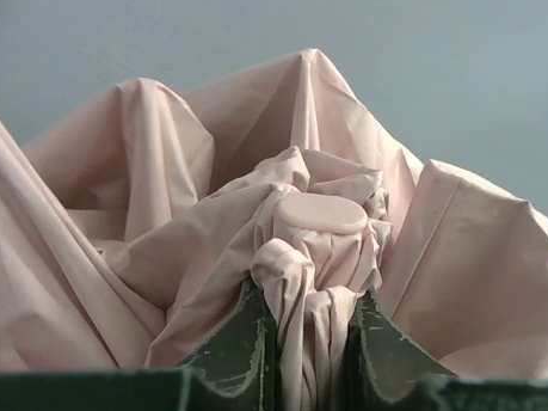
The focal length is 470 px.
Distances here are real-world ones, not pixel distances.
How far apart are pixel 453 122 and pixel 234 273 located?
640 mm

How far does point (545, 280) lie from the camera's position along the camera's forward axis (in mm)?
164

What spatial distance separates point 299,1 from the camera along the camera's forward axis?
0.70 m

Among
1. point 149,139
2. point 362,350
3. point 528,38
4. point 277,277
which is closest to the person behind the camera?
point 362,350

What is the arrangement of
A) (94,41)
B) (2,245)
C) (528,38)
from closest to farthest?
(2,245) < (528,38) < (94,41)

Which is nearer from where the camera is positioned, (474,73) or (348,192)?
(348,192)

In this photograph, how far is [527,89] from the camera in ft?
2.17

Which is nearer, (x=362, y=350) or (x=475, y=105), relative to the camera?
(x=362, y=350)

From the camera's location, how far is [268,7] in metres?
0.71

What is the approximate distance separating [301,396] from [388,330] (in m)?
0.02

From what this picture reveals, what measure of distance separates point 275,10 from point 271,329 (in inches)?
26.95

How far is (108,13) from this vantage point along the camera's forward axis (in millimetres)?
759

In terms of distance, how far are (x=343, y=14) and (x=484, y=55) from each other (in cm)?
21.5

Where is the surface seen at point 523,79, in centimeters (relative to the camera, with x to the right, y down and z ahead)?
(36.7, -18.7, 66.0)

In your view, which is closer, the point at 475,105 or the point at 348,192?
the point at 348,192

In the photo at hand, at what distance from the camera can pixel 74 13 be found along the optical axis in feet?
2.52

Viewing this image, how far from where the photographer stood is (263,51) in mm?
727

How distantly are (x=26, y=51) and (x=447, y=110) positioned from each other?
0.67 m

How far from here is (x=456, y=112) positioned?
691mm

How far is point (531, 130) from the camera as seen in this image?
26.62 inches

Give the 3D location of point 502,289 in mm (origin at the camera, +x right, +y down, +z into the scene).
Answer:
(91, 33, 176)

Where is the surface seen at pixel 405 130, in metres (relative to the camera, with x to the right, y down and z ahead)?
(0.204, -0.116, 0.714)

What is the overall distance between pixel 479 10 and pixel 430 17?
6.9 centimetres
